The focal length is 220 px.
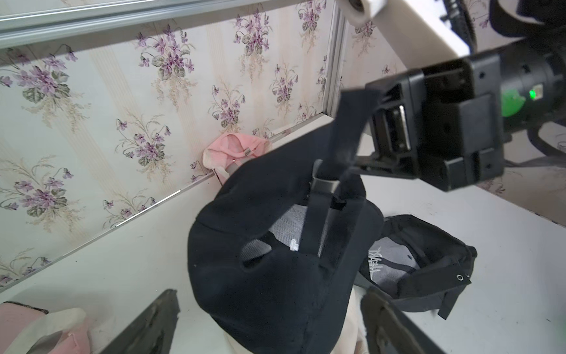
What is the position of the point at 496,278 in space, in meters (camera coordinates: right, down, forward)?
(0.399, 0.178, 0.436)

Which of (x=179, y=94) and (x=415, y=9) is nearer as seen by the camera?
(x=415, y=9)

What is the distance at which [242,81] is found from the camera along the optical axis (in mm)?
623

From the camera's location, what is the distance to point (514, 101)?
0.134m

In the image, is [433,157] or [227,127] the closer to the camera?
[433,157]

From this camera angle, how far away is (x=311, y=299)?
14.6 centimetres

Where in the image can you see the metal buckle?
(324,185)

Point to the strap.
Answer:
(345, 129)

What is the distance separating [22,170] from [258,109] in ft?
1.812

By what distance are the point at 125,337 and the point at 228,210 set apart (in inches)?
3.90

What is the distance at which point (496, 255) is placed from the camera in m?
0.468

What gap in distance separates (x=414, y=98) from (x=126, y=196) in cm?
61.7

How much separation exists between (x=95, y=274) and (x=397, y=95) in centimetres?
58.8

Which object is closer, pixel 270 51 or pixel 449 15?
pixel 449 15

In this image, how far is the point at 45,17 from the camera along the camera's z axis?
29.0cm

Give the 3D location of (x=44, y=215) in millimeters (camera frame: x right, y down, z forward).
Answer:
(-494, 74, 428)

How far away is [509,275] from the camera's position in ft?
1.445

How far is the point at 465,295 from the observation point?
414 millimetres

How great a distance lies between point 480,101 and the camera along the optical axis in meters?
0.114
